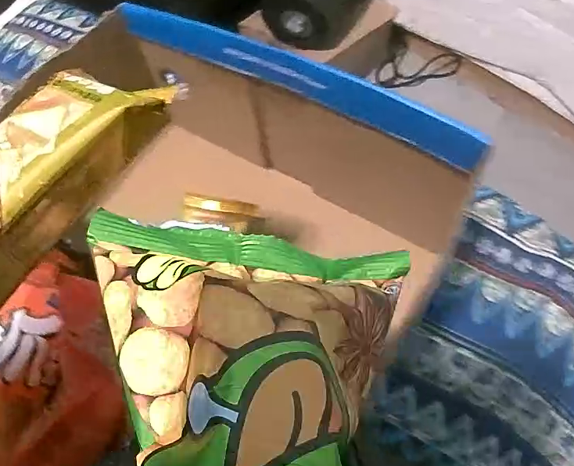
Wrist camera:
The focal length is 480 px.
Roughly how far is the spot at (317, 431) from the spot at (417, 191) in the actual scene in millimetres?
182 millimetres.
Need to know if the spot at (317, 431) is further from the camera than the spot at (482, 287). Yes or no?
No.
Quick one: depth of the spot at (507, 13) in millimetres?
681 millimetres.
